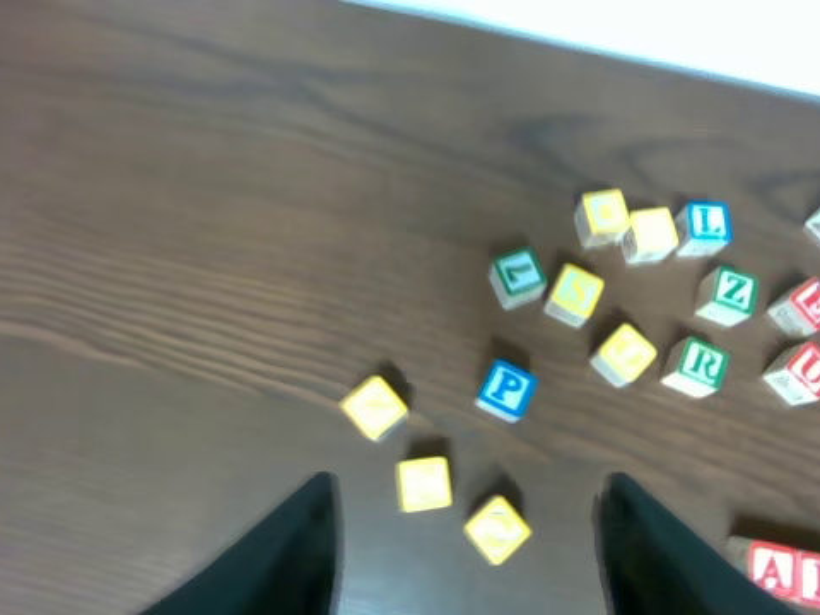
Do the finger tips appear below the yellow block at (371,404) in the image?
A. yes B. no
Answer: A.
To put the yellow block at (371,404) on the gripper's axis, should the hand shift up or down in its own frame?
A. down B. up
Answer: A.
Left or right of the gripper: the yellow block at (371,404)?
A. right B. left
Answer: B.
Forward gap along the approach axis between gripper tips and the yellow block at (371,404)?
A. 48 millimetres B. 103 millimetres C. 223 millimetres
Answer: C.
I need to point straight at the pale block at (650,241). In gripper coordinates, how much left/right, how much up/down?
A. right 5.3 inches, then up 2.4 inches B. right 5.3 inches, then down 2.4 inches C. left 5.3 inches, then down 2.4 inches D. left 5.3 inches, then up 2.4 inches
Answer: B.
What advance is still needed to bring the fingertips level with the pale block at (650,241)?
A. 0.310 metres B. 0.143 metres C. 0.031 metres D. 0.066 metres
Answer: A.
